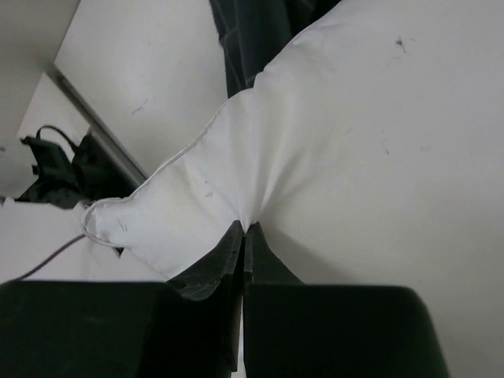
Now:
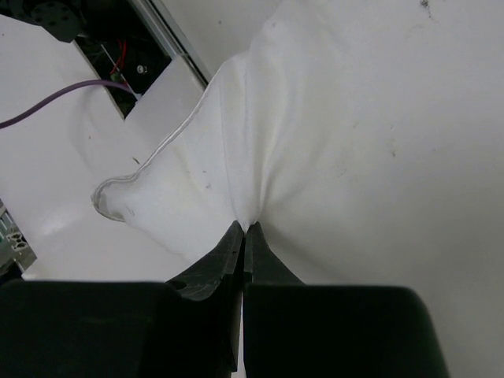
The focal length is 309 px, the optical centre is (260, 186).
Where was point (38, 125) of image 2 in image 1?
[55, 271]
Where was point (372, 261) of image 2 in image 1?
hidden
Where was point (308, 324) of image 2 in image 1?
on the gripper
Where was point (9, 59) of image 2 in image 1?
[36, 222]
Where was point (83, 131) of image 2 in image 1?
[90, 270]
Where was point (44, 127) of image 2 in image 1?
[59, 273]
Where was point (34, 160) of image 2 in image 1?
hidden
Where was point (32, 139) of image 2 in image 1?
hidden
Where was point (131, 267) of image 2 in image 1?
out of view
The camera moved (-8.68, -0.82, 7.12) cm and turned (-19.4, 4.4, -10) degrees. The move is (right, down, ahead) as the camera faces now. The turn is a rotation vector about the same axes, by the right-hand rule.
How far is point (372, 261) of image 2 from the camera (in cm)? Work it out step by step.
Same point in image 1: hidden, so can't triangulate
Depth by eye ≈ 28.9 cm
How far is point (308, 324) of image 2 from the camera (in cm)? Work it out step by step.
Same point in image 1: it moves with the camera, so can't triangulate
Depth by eye ≈ 3.0 cm
